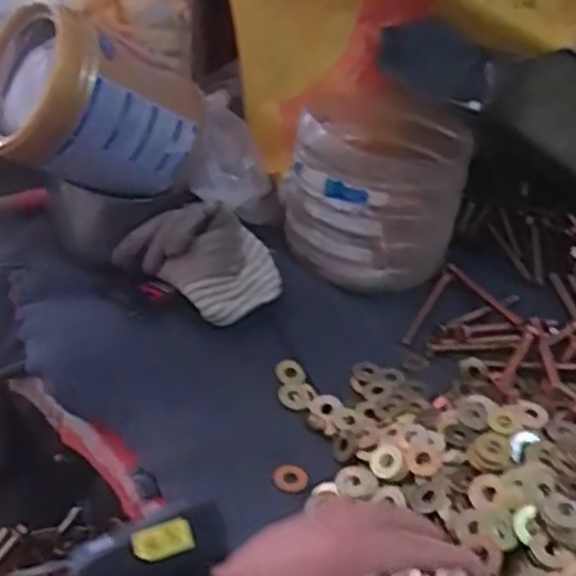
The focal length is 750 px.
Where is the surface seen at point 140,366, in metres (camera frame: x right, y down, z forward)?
(-0.118, 0.063, 0.600)

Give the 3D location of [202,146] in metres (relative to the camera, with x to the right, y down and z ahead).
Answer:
(-0.077, -0.129, 0.677)

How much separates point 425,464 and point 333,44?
48.4cm

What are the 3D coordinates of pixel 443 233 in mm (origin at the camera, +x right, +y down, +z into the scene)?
(146, -51, 710)

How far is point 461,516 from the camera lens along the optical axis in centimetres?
48.8

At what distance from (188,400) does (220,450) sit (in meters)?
0.046

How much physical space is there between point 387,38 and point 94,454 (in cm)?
54.7

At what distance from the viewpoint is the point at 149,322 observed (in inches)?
24.19

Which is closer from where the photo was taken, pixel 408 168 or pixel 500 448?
pixel 500 448

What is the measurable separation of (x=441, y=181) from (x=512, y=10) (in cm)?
29.9

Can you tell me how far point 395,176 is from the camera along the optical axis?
0.657 meters

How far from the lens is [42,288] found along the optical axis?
673mm

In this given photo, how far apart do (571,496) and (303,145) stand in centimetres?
36.6

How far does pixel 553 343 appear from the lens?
67.3 cm

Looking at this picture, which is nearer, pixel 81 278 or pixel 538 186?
pixel 81 278

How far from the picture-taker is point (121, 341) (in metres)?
0.614

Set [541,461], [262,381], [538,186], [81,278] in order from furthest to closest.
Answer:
[538,186] > [81,278] > [262,381] > [541,461]

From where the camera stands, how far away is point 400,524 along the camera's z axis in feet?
1.334

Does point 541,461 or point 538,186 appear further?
point 538,186

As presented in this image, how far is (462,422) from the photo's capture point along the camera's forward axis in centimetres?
56.1

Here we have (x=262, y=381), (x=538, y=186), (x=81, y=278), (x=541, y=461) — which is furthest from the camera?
(x=538, y=186)

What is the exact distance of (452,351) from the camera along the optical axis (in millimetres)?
669

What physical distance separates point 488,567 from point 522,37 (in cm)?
62.0
